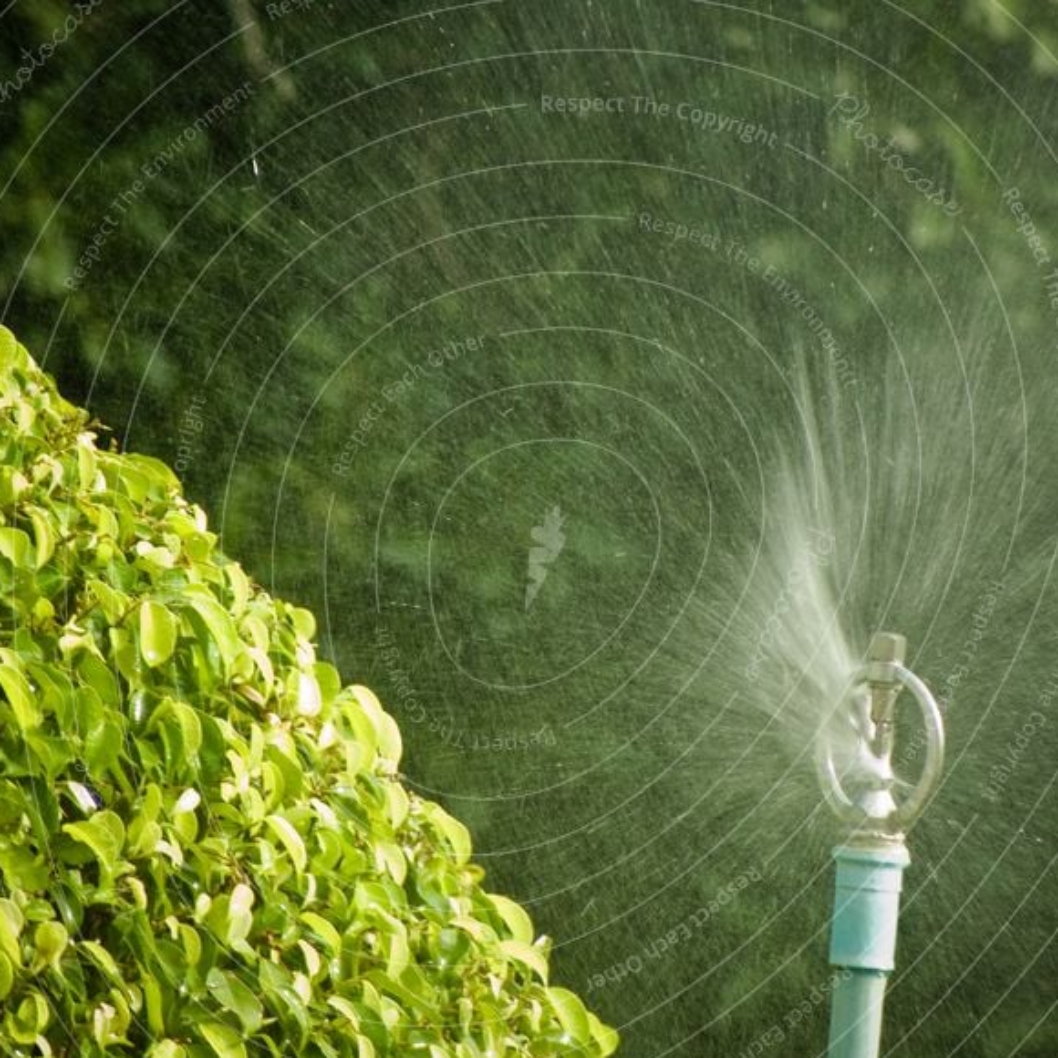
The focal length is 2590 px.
Now find how far pixel (1038, 309) is from the sprinkler head at (876, 746). I need it in cm. Use a full sentence.
Measured in 3D, the distance from the sprinkler head at (876, 746) to pixel (1038, 309) is 22.5 cm.

Guess how far the sprinkler head at (876, 746) is from the lens. I need it in cm. Use a full sentence.
From the lens, the sprinkler head at (876, 746) is about 103.6 cm away.

Pixel (303, 726) or pixel (927, 159): which one is nearer the camera? Use a full sentence.
Between pixel (303, 726) and pixel (927, 159), the one that comes first in depth is pixel (303, 726).

Find the distance between pixel (1038, 309) and the camera. I need it in cm. Use a full sentence.
As far as I can tell, pixel (1038, 309) is 113.1 cm from the camera.

Estimate the real-world distance between pixel (411, 425) and pixel (303, 726). I need it in cm. Use a full sentence.
The distance from pixel (411, 425) to pixel (303, 726) is 18.8 cm.

At what distance from the camera does pixel (411, 425) appear? I need it in cm. Use a full sentence.
Relative to the camera, pixel (411, 425) sits at a depth of 105.1 cm.

